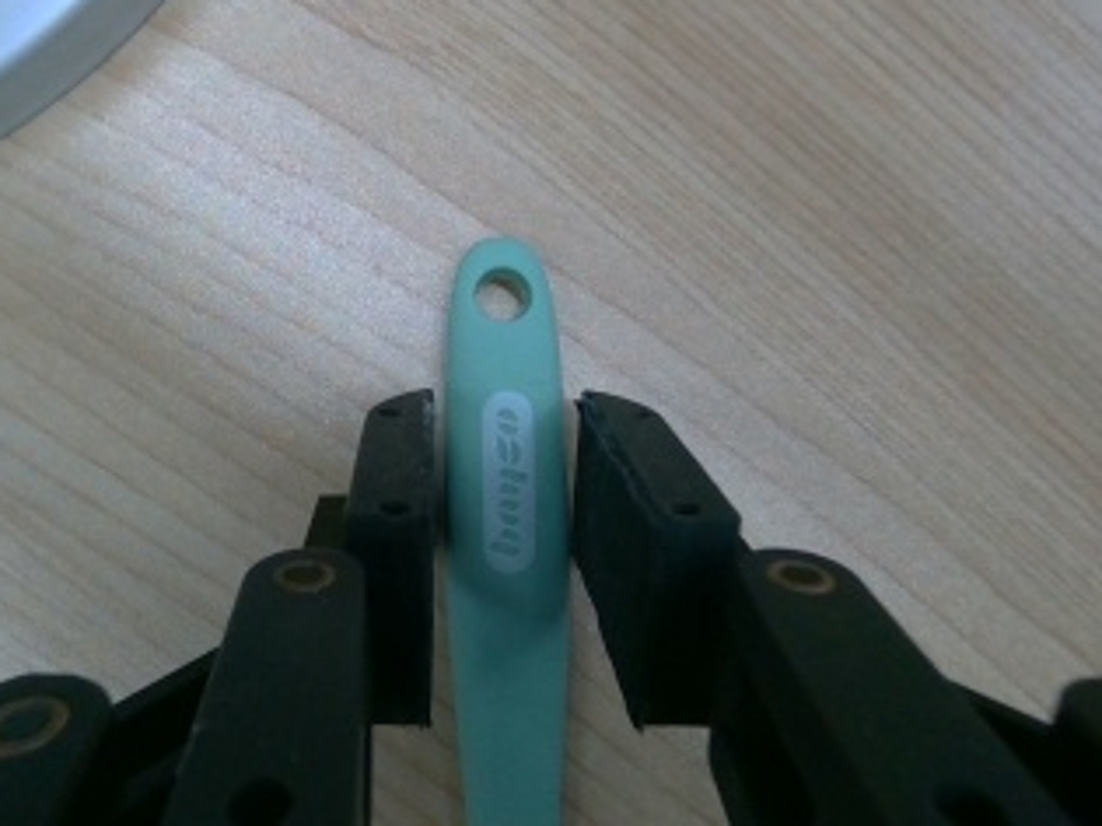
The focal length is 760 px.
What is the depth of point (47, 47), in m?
0.104
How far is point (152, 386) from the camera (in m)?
0.111
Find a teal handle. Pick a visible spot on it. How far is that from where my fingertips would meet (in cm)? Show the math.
Where the fingertips would meet: at (503, 449), depth ≈ 11.2 cm
Teal handle: at (502, 379), depth ≈ 9.1 cm
Ahead = object depth − fingertip depth = 9.1 − 11.2 = -2.1 cm
Right of the fingertips ≈ -0.2 cm
Down from the fingertips ≈ -1.0 cm
Straight-line distance = √(ahead² + right² + down²) = √((-2.1)² + (-0.2)² + (-1.0)²) = 2.3 cm
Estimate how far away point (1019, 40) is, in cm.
12.0
